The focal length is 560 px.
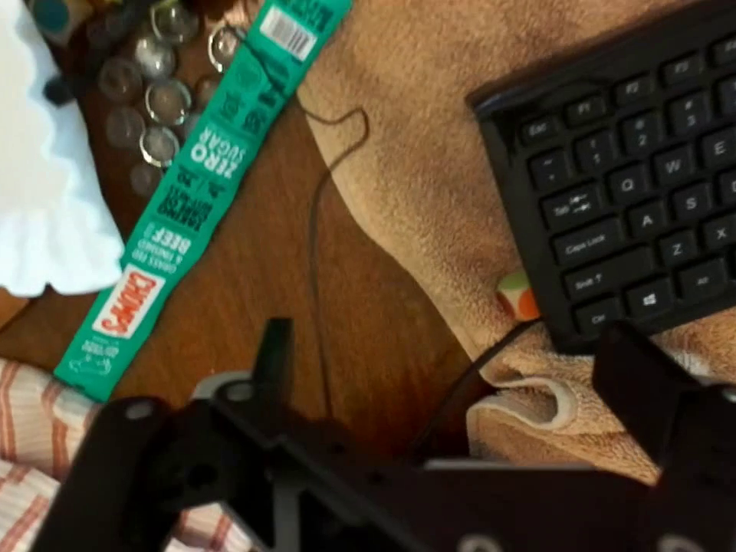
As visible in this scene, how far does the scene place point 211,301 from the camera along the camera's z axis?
30.2 centimetres

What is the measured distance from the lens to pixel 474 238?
0.904ft

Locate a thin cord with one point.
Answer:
(313, 261)

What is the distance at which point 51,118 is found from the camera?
8.38 inches

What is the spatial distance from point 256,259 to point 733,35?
224 mm

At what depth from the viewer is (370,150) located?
255mm

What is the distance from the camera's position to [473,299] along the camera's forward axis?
0.280 m

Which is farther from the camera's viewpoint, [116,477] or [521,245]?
[521,245]

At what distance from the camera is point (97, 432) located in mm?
98

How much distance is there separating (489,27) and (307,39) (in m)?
0.078

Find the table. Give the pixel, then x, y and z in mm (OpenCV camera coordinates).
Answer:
(270, 284), at (-52, 5, 297)

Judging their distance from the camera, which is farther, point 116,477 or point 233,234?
point 233,234

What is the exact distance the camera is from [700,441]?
9.6 centimetres

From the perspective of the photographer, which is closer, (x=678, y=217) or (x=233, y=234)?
(x=678, y=217)

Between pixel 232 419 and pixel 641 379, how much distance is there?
0.097 meters

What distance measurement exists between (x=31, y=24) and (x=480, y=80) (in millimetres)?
187

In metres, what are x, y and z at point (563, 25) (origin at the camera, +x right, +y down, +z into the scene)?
(0.083, -0.106, 0.245)

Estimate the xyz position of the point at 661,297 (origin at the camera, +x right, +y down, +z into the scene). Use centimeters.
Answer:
(13.4, 1.0, 26.6)

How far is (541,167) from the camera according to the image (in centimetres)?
23.7
